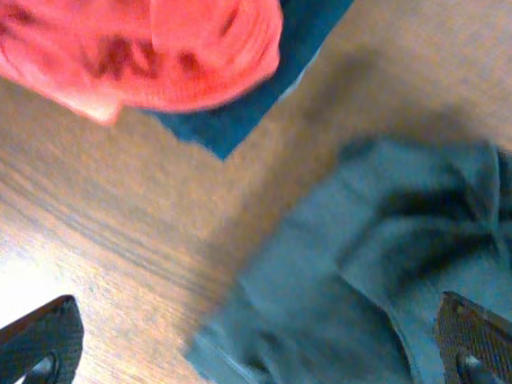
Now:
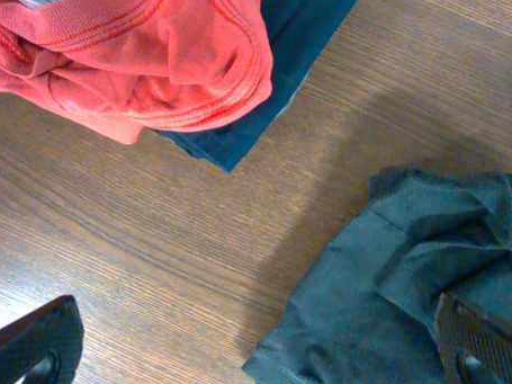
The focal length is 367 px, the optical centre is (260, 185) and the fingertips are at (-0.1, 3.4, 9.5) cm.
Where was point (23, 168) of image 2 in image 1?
out of view
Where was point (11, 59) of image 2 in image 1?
out of view
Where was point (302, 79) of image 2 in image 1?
[316, 50]
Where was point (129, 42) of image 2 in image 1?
out of view
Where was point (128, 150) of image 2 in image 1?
[108, 130]
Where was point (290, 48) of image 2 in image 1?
[304, 10]
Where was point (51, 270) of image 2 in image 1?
[16, 263]
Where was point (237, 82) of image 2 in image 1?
[238, 47]
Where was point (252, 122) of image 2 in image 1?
[252, 100]
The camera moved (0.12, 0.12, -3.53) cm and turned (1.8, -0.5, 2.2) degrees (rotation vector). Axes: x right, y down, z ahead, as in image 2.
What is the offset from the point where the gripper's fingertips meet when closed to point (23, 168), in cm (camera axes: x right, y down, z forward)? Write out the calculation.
In image 1: out of view, so can't triangulate
Depth by eye ≈ 27.9 cm
Right of the camera ≈ -18.3 cm
Down from the camera ≈ -1.3 cm
From the fingertips = (right, down, depth) - fingertips = (-18.3, -1.3, 27.9) - (-0.1, 3.4, 9.5) = (-18.2, -4.7, 18.4) cm
Would closing now pinch that exact spot? no
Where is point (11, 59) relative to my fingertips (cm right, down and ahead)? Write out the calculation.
In image 1: out of view, so can't triangulate
Depth by eye ≈ 18.7 cm
Right of the camera ≈ -12.9 cm
Down from the camera ≈ -6.5 cm
From the fingertips = (right, down, depth) - fingertips = (-12.9, -6.5, 18.7) - (-0.1, 3.4, 9.5) = (-12.8, -9.9, 9.2) cm
Would closing now pinch that exact spot? no
